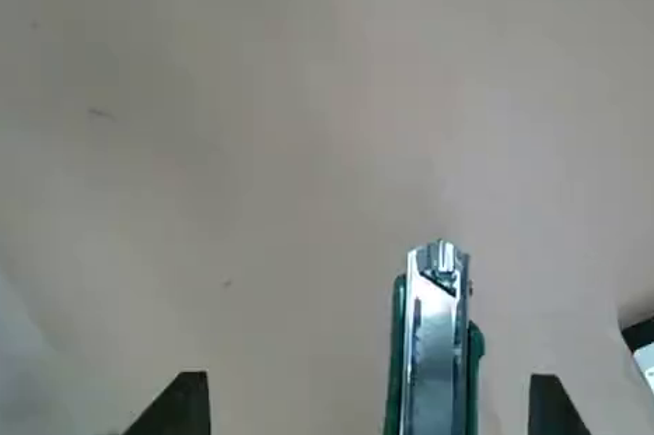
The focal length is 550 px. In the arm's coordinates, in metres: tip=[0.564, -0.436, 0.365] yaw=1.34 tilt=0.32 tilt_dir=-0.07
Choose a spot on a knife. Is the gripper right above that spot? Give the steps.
Knife: pixel (434, 365)
Where the gripper would land: (377, 91)
Gap right in the picture ≈ 0.021 m
Gap up in the picture ≈ -0.018 m
Picture right, in the arm's axes = (cos(yaw), sin(yaw)) = (cos(1.34), sin(1.34)) = (0.229, 0.973)
Picture up, in the arm's axes = (-sin(yaw), cos(yaw)) = (-0.973, 0.229)
Move = gap right × picture right + gap up × picture up = 0.021 × (0.229, 0.973) + (-0.018) × (-0.973, 0.229) = (0.022, 0.016) m
Goal = tip + move = (0.564, -0.436) + (0.022, 0.016) = (0.586, -0.420) m
Length of the move = √(0.022² + 0.016²) = 0.027 m
Lined up (within 0.02 m)? 0.027 ≥ 0.02, so no
